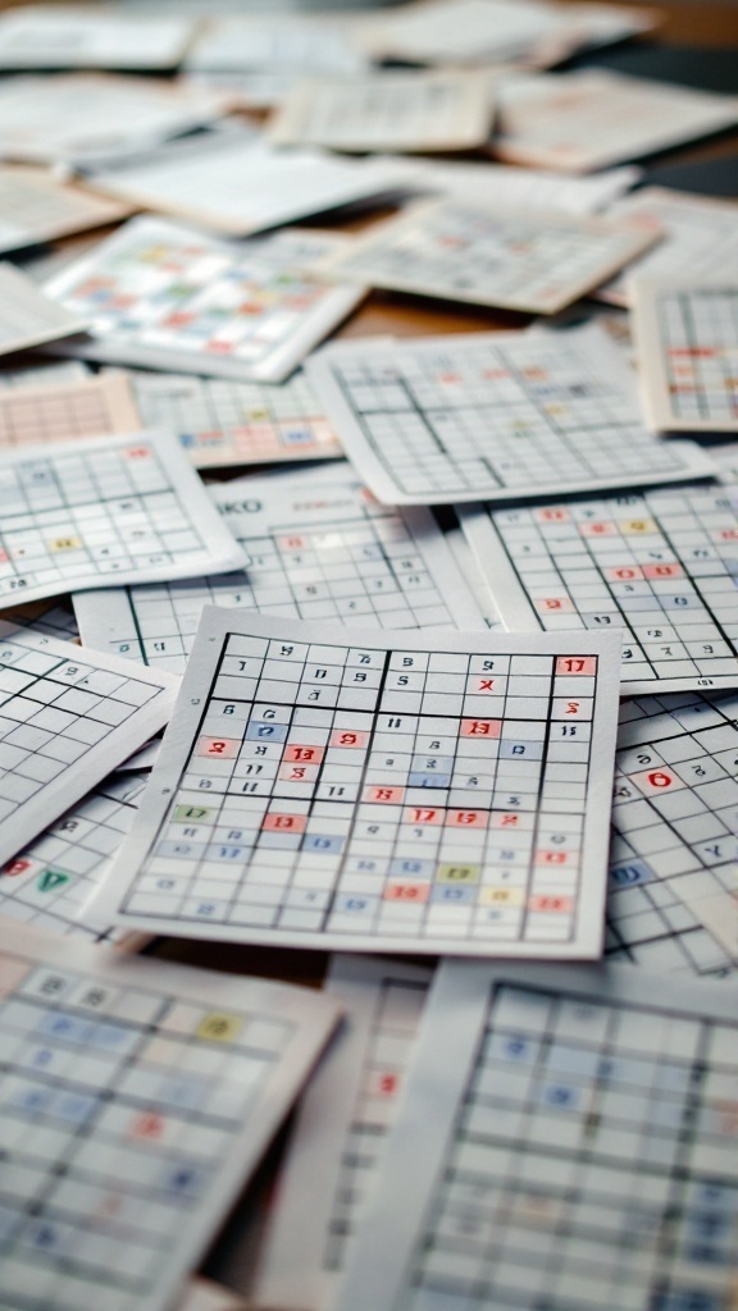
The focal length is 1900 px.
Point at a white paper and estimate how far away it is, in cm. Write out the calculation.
Position in the image: (378, 793)
Opposite edges: (142, 808), (611, 776)
Size in the image = sqrt((611 - 142)^2 + (808 - 776)^2) = 470 px
Physical size: about 13.0 cm
Distance from the camera = focal length * physical size / size in the image = 1900 * 13.0 / 470 = 52.6 cm
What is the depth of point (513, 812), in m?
0.519
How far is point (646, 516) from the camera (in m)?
0.650
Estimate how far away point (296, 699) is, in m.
0.556
